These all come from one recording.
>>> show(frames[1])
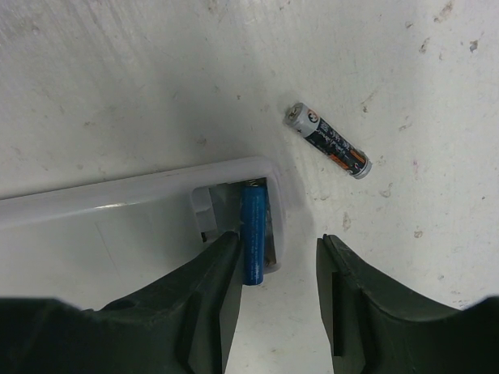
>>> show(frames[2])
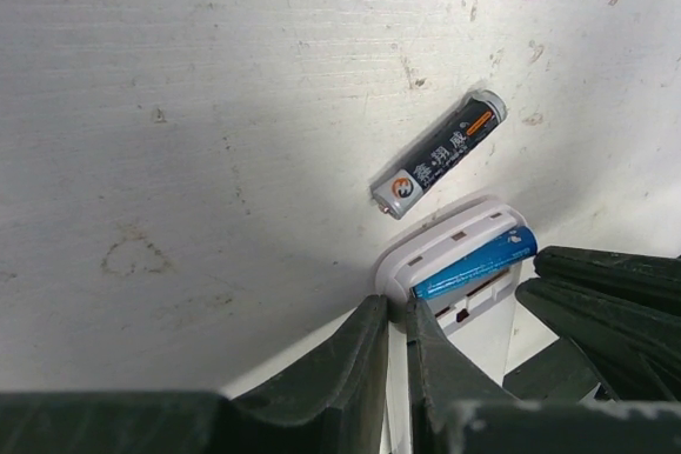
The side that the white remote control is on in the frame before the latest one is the left.
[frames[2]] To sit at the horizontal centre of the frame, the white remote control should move left.
